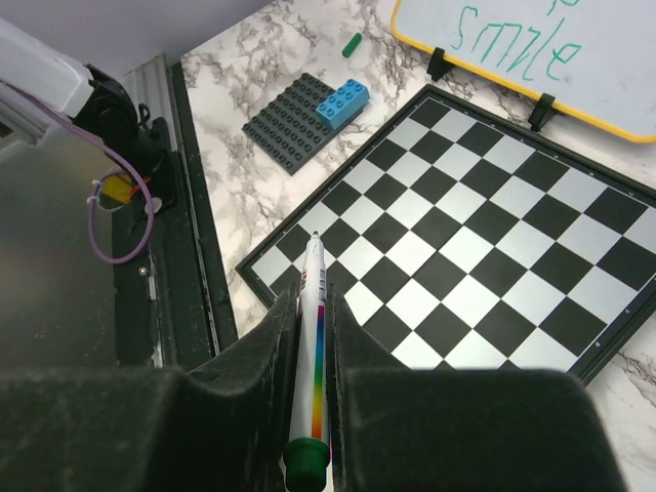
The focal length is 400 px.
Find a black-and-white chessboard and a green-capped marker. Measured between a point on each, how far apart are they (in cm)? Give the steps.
Black-and-white chessboard: at (486, 248), depth: about 36.6 cm
Green-capped marker: at (305, 456), depth: about 8.4 cm
Difference in the image plane: about 15.3 cm
Depth difference = 36.6 - 8.4 = 28.2 cm
Total distance = sqrt(difference in the image plane^2 + depth difference^2) = sqrt(15.3^2 + 28.2^2) = 32.1 cm
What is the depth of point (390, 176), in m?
0.438
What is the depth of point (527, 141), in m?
0.401
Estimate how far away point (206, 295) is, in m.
0.491
